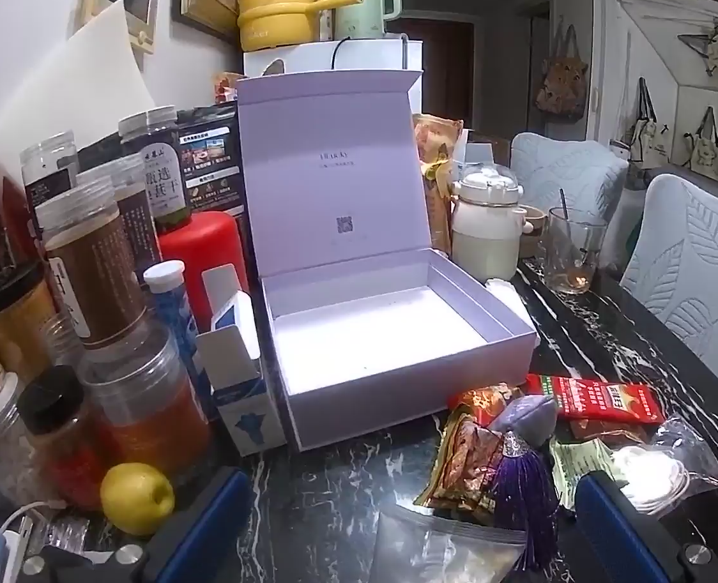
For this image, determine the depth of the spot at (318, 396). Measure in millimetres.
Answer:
278 millimetres.
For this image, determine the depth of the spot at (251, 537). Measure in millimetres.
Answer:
225 millimetres.
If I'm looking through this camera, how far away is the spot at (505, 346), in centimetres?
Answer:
31.6 centimetres.
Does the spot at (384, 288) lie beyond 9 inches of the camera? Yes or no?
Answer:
Yes.
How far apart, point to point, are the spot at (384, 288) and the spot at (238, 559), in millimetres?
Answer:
371 millimetres.
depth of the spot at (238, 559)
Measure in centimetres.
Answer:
20.9 centimetres.
